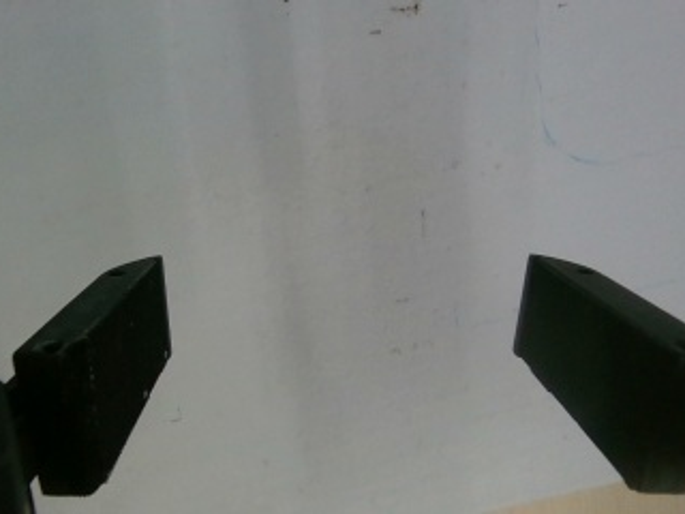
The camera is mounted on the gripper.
Check: point (93, 238) nearer than 0.3 meters to camera? (yes/no)
yes
Which is closest to the camera between point (566, 313) and point (200, 300)?
point (566, 313)
Looking at this photo, would you say point (519, 360) is nearer to the camera than point (255, 215)? (yes/no)
no
